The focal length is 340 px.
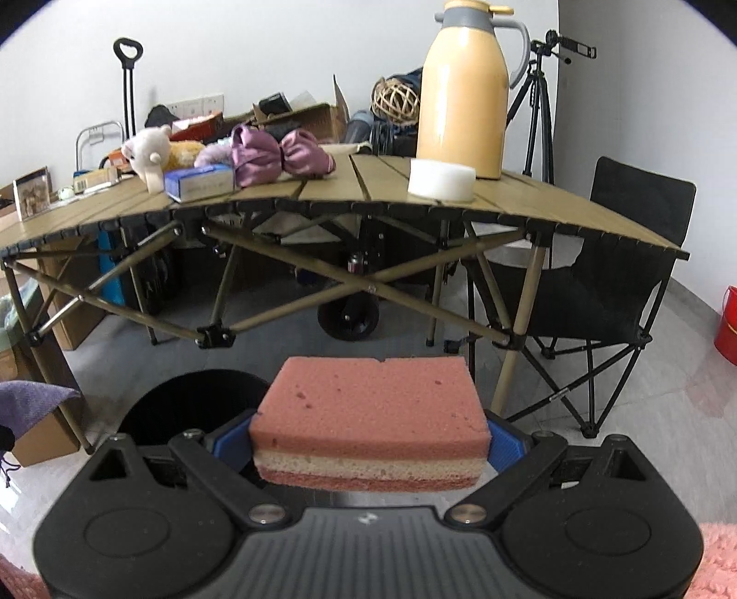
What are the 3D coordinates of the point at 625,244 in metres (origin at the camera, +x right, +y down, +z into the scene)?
(0.269, -0.092, 0.279)

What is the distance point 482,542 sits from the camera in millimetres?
47

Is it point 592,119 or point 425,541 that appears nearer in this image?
point 425,541

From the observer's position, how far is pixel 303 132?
12.78 inches

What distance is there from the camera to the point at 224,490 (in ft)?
0.204

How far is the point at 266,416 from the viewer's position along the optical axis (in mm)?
121

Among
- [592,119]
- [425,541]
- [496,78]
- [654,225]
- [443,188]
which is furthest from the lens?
[592,119]

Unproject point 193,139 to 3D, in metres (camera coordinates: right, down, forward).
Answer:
(-0.511, -0.557, 0.778)

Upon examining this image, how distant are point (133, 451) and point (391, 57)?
142.2 cm

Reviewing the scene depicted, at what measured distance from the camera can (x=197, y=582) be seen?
3.5cm

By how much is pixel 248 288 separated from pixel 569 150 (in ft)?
8.842

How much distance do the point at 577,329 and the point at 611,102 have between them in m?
2.468

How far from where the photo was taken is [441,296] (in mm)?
1199

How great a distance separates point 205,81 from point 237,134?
114.5cm

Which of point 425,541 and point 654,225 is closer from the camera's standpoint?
point 425,541

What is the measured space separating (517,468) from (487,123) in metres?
0.503

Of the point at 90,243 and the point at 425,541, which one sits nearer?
the point at 425,541

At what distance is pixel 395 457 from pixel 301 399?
44mm

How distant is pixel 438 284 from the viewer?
842 millimetres

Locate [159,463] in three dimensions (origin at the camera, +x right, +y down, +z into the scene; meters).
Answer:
(-0.057, 0.036, 0.075)

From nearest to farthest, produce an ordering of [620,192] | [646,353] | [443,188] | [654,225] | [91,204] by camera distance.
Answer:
[443,188], [91,204], [654,225], [620,192], [646,353]

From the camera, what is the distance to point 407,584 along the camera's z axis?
39 millimetres

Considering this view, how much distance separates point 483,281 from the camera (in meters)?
0.667
